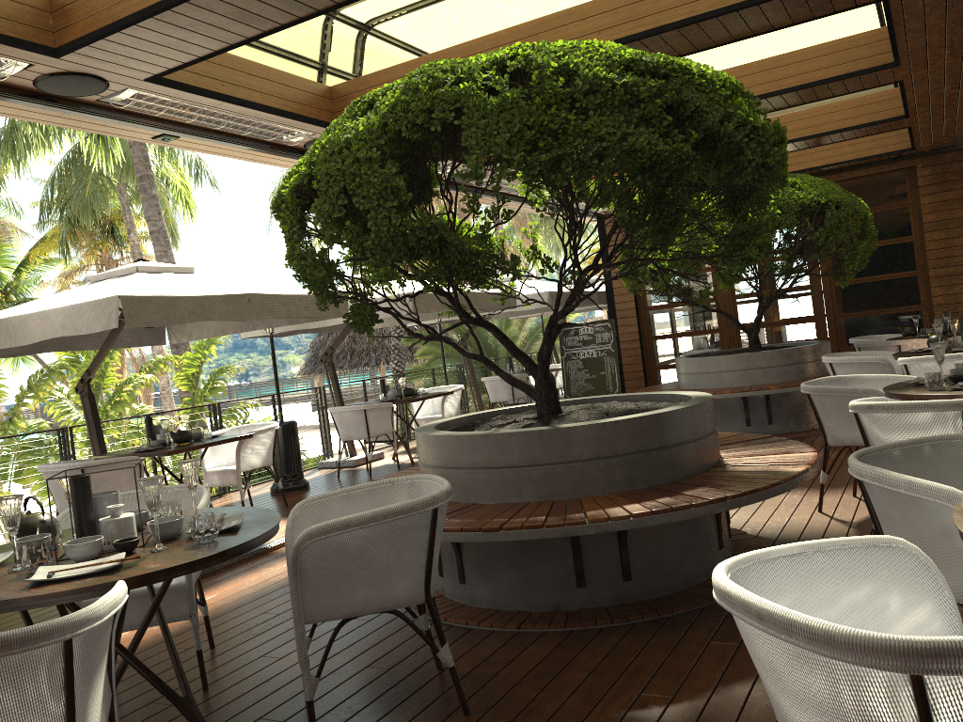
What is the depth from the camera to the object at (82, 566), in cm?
242.3
